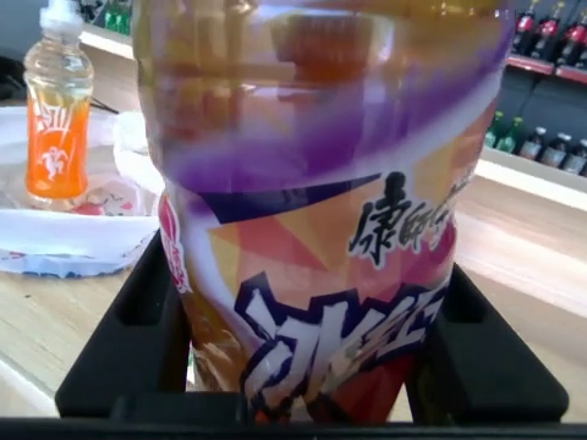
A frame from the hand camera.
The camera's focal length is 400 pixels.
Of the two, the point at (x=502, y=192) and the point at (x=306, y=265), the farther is the point at (x=502, y=192).
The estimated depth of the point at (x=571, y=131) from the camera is 185 centimeters.
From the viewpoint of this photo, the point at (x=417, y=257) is 7 centimeters away.
